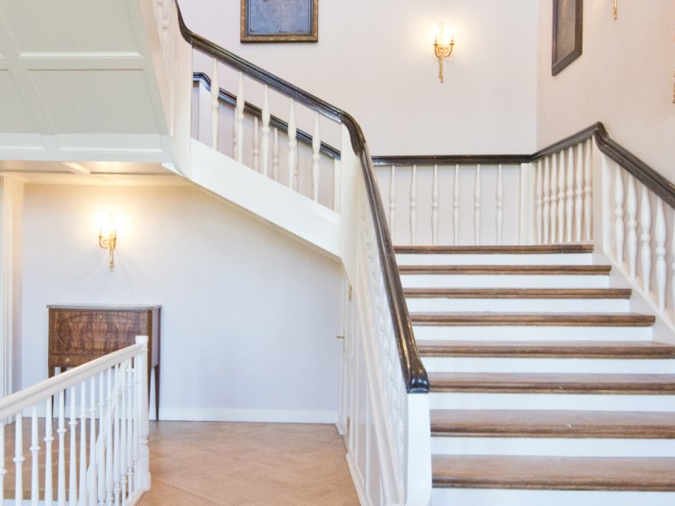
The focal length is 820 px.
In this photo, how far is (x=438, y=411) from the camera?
12.1ft

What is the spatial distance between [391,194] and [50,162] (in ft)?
8.12

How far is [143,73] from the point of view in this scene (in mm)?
3741

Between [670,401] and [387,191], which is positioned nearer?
[670,401]

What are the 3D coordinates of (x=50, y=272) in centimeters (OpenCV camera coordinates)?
(-226, 15, 617)

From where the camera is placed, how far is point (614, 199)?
4769mm

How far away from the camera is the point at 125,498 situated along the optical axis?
395 cm

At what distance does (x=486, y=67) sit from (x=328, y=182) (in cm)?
153

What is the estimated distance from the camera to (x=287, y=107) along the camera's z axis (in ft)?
21.3

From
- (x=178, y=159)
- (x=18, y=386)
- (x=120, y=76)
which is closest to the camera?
(x=120, y=76)

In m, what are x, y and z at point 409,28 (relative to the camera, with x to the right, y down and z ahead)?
(0.54, -1.76, 6.58)

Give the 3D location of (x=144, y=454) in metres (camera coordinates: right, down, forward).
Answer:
(-1.04, 1.08, 4.28)

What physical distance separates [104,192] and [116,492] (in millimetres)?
2992

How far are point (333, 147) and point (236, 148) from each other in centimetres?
139

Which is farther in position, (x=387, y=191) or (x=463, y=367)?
(x=387, y=191)

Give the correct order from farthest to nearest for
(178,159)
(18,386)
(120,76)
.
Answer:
(18,386)
(178,159)
(120,76)

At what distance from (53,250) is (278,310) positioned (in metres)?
1.82

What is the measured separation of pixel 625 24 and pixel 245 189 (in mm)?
2370

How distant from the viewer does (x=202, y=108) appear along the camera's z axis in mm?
6256

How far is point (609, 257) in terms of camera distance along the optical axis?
485 cm

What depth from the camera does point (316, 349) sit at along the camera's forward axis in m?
6.31

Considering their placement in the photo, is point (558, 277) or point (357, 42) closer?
point (558, 277)

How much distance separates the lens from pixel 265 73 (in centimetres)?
479
